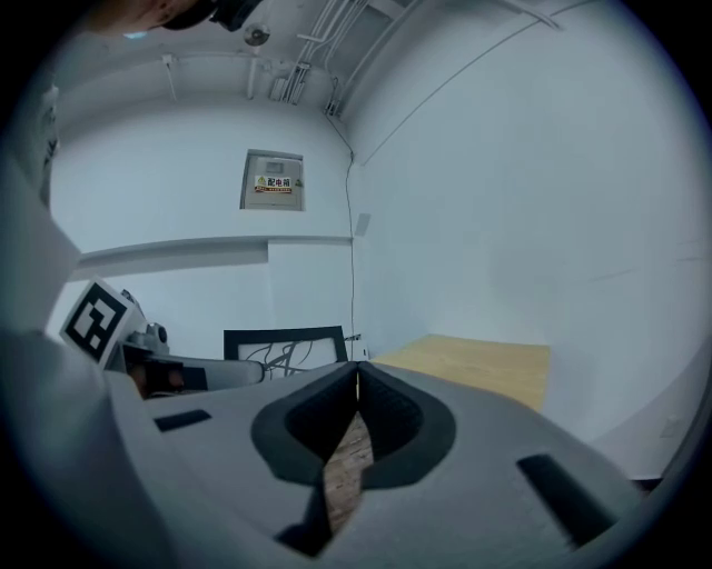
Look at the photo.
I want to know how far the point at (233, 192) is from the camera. The point at (233, 192) sits 919 mm from the camera.
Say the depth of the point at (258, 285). The picture puts the point at (258, 285) at a depth of 1067 mm.
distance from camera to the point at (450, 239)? From the lens, the point at (450, 239) is about 747 mm away.
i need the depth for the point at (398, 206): The point at (398, 206) has a depth from the camera of 1007 mm.
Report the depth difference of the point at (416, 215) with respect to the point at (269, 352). Measured from the camera, the point at (416, 215) sits behind the point at (269, 352) by 730 mm.
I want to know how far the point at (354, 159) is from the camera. Looking through the camera, the point at (354, 159) is about 1365 mm away.
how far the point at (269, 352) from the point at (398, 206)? The vector from the point at (269, 352) to the point at (398, 206) has a length of 1071 mm.
